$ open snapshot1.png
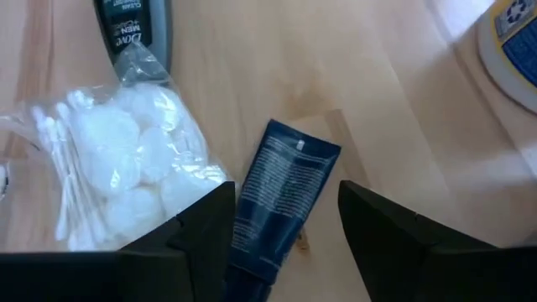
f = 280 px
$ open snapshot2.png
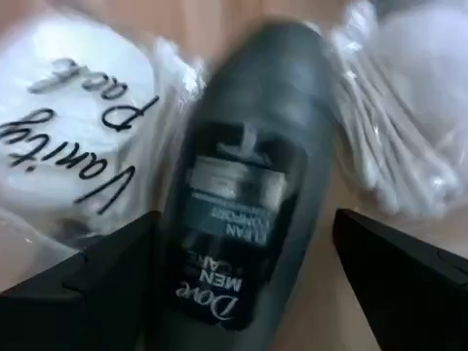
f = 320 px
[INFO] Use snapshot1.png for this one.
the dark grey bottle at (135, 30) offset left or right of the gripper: 8 cm left
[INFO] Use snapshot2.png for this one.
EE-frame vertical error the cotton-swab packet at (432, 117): 3 cm up
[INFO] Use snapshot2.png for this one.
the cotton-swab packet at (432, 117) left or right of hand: right
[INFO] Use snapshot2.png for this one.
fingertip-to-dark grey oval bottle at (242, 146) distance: 4 cm
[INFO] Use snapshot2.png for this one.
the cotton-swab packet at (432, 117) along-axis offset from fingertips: 2 cm
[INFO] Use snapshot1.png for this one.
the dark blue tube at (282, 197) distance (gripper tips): 3 cm
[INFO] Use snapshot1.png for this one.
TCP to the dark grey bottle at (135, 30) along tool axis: 7 cm
